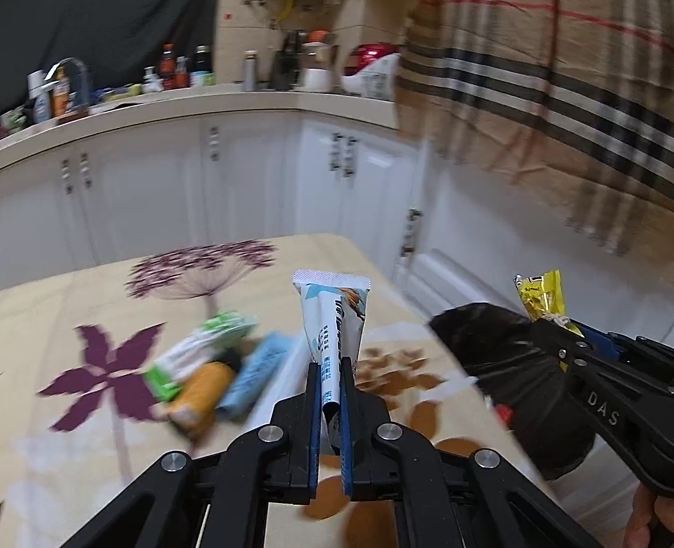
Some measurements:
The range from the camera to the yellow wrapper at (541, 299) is 0.179 m.
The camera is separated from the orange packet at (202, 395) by 0.168 m.
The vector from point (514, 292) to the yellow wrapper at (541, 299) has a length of 0.375 m.
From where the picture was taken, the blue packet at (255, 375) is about 0.193 m away.
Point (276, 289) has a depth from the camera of 0.295 m.
